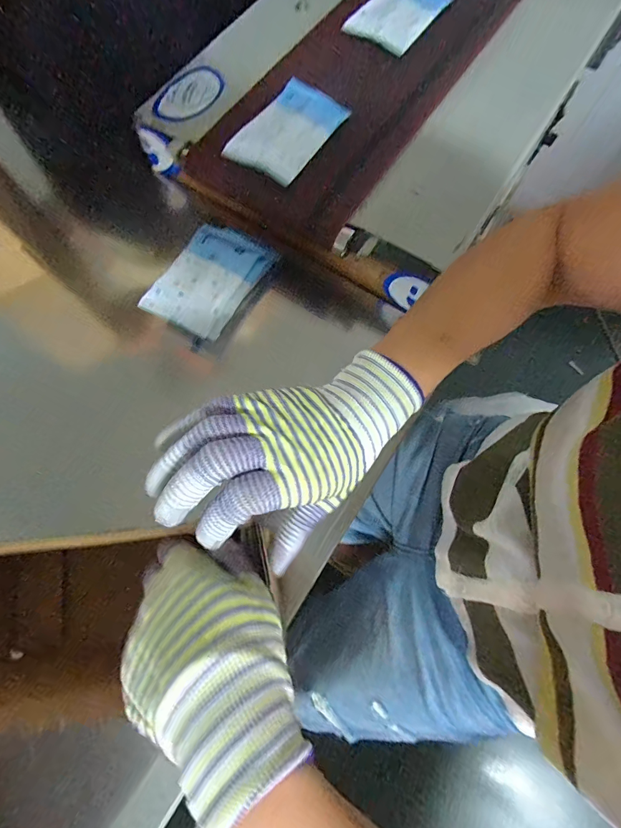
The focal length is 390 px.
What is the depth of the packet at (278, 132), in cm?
43.2
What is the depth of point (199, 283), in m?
0.438
